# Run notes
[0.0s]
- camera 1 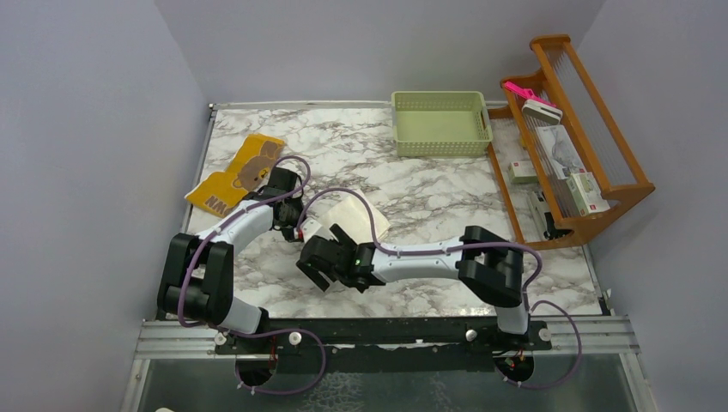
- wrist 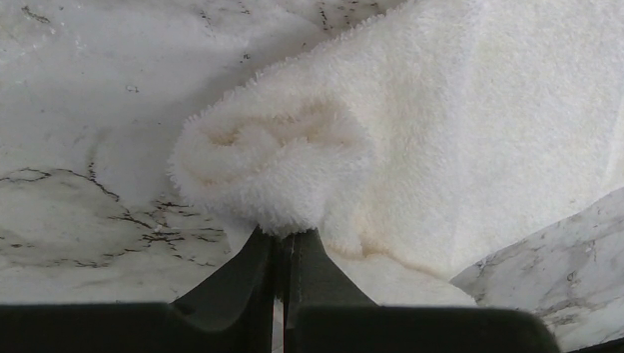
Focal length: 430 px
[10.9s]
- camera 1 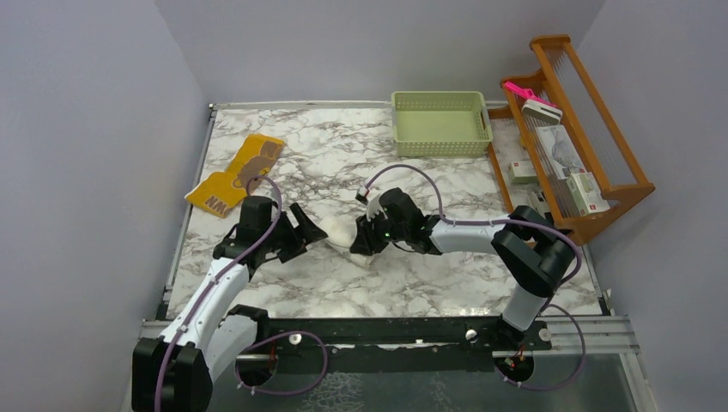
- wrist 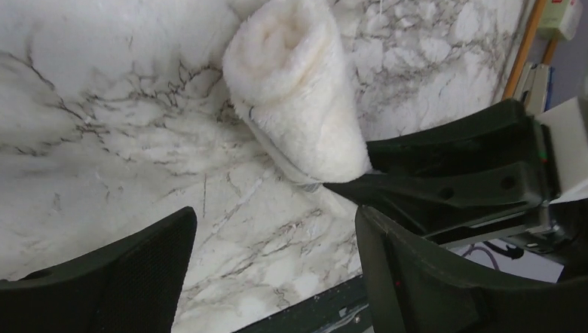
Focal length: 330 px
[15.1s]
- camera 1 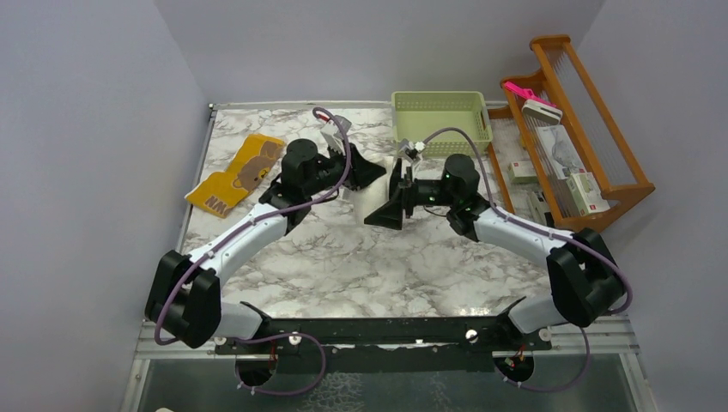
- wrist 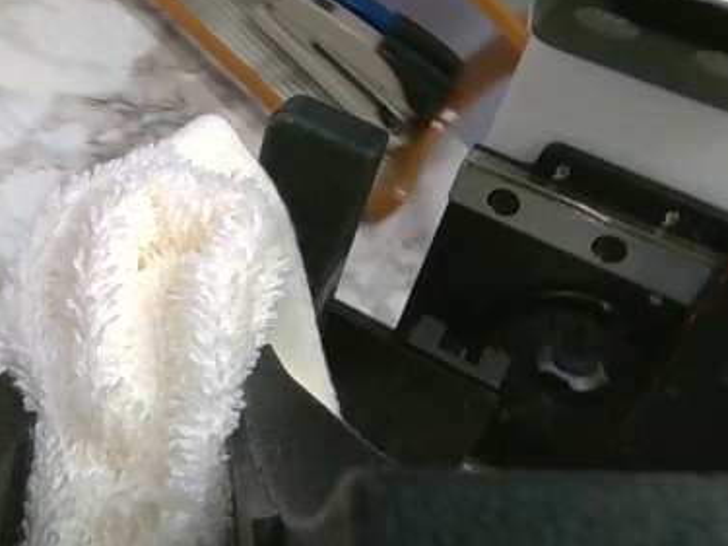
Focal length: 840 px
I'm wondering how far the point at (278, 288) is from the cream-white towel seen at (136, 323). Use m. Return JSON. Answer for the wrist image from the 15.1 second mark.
{"answer_m": 0.023}
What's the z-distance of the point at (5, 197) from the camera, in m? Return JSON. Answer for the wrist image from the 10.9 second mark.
{"answer_m": 0.144}
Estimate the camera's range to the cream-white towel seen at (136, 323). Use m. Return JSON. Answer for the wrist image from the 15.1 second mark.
{"answer_m": 0.097}
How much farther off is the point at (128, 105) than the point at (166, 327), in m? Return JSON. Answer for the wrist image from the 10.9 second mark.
{"answer_m": 0.054}
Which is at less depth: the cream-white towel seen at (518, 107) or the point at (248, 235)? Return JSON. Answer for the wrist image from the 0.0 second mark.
{"answer": "point at (248, 235)"}
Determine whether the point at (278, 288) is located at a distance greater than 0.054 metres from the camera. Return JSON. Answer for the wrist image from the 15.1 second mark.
{"answer": true}
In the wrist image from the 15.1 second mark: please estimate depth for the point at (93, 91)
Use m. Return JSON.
{"answer_m": 0.487}
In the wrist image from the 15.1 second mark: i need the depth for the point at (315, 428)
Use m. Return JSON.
{"answer_m": 0.091}
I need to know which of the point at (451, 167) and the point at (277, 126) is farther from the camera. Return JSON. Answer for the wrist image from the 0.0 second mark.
{"answer": "point at (451, 167)"}
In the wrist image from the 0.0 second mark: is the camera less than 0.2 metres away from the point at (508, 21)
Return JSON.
{"answer": true}
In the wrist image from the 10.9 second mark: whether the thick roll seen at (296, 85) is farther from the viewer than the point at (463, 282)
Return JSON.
{"answer": true}
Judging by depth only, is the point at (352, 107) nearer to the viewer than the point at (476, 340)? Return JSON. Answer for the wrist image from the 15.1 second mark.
{"answer": false}
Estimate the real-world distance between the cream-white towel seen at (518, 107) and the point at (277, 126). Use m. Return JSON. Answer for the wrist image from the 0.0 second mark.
{"answer_m": 0.099}
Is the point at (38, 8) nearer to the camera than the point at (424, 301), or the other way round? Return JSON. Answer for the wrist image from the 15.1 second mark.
{"answer": "point at (424, 301)"}
